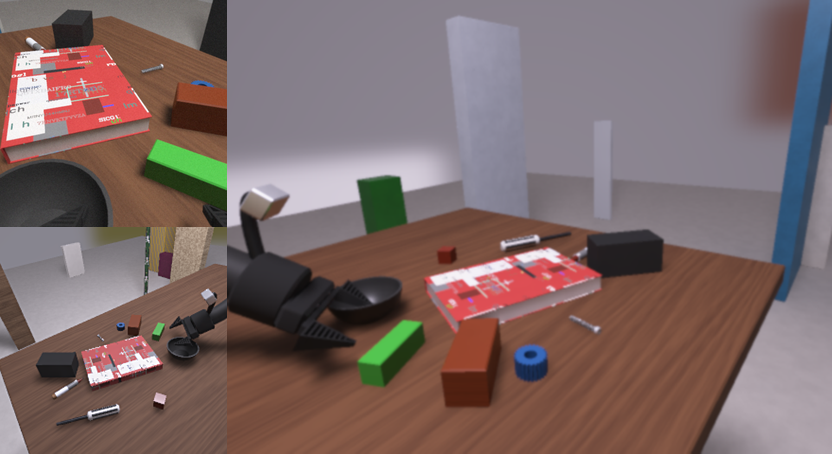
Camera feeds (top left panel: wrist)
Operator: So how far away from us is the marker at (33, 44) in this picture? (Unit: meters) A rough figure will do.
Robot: about 0.40 m
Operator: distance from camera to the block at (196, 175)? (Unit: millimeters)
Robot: about 154 mm
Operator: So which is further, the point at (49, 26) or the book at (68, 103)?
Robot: the point at (49, 26)
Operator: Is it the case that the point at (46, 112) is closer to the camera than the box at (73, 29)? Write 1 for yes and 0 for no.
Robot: 1
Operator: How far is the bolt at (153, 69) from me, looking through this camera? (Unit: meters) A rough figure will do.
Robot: about 0.34 m
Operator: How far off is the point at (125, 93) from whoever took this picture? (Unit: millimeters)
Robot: about 253 mm
